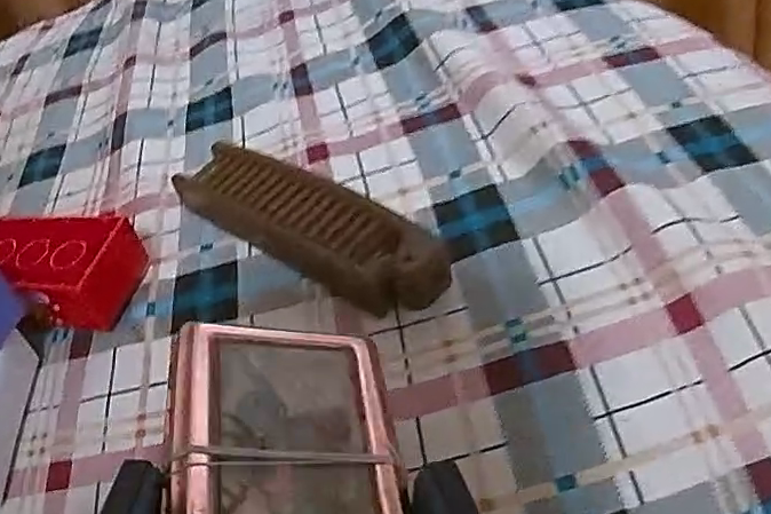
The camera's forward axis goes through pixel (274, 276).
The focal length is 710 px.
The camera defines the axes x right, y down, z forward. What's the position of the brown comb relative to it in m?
0.008, -0.020, 0.196

